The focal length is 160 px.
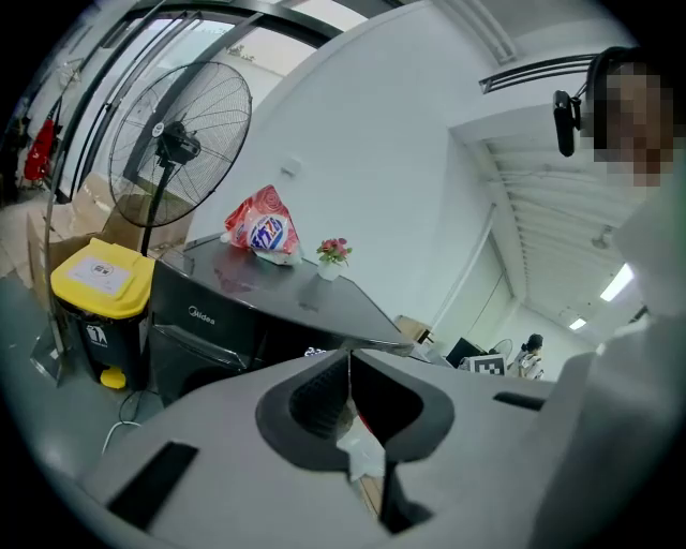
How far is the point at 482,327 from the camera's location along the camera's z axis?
3020mm

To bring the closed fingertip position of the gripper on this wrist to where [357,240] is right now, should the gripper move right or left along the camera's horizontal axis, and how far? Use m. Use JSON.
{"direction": "right", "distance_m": 0.072}

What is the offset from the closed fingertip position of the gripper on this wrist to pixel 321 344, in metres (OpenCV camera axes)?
(-0.052, 0.077, 0.163)

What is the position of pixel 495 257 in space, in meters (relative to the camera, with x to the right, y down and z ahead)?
(2.637, -0.250, 2.239)

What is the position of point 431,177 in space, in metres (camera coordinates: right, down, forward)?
(0.699, -0.775, 1.122)

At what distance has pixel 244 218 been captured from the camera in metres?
0.38

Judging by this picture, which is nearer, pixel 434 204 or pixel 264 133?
pixel 264 133

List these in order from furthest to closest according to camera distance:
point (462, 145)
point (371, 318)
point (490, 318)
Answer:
1. point (490, 318)
2. point (462, 145)
3. point (371, 318)

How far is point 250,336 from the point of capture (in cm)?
22.6

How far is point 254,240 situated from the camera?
39.2 cm

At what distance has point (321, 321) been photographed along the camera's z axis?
11.52 inches

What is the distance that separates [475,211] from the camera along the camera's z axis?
1458 mm

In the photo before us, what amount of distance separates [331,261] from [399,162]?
967mm

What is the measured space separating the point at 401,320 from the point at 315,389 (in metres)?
1.59

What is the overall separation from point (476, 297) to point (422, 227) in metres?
2.11

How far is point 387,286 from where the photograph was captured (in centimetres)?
131.3

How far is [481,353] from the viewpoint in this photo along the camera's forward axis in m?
1.65

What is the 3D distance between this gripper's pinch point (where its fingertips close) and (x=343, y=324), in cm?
22.5

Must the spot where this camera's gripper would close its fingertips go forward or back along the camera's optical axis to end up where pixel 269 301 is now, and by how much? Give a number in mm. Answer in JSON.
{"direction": "forward", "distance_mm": 147}

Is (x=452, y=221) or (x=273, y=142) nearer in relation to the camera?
(x=273, y=142)

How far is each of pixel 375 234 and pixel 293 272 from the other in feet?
2.63

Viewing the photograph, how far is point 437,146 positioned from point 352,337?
5.219ft

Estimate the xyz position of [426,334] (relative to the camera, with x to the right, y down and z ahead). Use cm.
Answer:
(88.9, 68.9, 162.3)

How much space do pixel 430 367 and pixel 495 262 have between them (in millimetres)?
3455

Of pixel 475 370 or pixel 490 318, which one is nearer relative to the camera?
pixel 475 370

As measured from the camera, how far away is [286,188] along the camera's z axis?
0.84 m

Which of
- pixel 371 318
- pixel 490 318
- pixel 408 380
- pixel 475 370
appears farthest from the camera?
pixel 490 318
